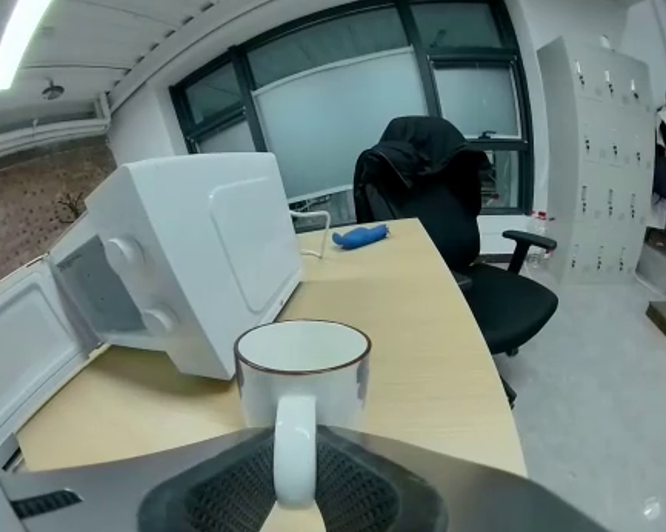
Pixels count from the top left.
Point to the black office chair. (439, 183)
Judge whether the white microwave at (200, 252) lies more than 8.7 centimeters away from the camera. Yes.
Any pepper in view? No.
